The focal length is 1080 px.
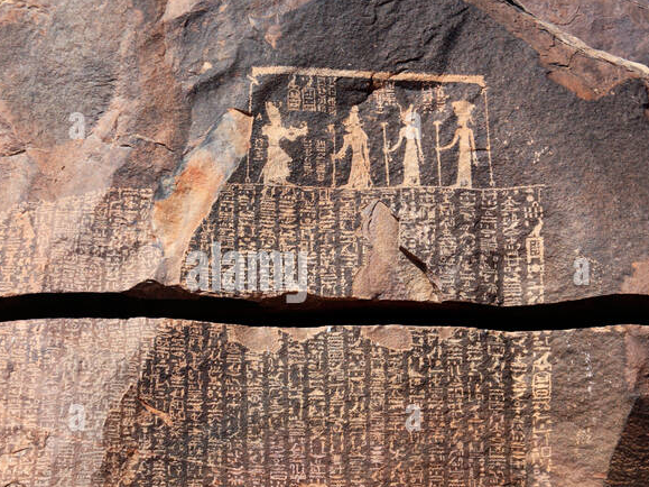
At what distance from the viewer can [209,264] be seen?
4207mm

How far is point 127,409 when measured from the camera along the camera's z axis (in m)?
4.04

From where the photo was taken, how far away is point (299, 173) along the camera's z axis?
437 centimetres

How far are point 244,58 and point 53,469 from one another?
5.96 ft

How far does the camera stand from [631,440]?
4.23 m

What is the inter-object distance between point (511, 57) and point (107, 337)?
6.71 ft

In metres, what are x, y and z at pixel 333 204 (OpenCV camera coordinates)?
(0.03, -0.15, 4.37)

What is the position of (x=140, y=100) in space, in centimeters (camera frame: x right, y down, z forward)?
(-76, -58, 443)

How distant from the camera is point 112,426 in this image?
4028mm

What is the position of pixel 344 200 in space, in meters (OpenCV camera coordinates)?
(0.08, -0.17, 4.38)

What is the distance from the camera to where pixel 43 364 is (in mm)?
4126

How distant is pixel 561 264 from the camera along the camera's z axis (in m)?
4.38

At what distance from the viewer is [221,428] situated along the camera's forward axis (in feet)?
13.5

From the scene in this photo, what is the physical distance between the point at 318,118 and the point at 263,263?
653 millimetres

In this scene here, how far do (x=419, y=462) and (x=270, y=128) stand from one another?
1.45 meters

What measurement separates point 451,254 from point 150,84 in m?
1.41

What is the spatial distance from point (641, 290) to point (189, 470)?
6.23 feet

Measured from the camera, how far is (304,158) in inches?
173
